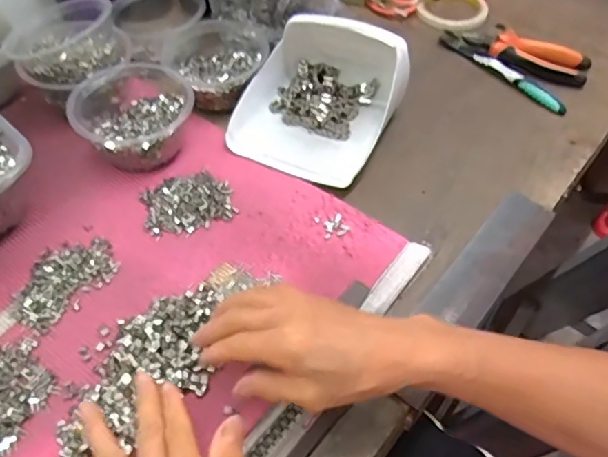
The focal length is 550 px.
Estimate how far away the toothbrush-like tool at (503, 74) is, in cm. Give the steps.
Edge pixels: (441, 34), (566, 111)
Real span across the line of sight ≈ 17.7 cm
Span in pixels = √((566 − 441)² + (111 − 34)²) = 147 px
Depth = focal length × real span ÷ span in pixels = 550 × 17.7 ÷ 147 = 66.2 cm
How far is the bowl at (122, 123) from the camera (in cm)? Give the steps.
Edge pixels: (65, 106), (193, 106)
Real span across the line of sight ≈ 13.0 cm
Span in pixels = 193 − 65 = 128 px
Depth = focal length × real span ÷ span in pixels = 550 × 13.0 ÷ 128 = 55.9 cm
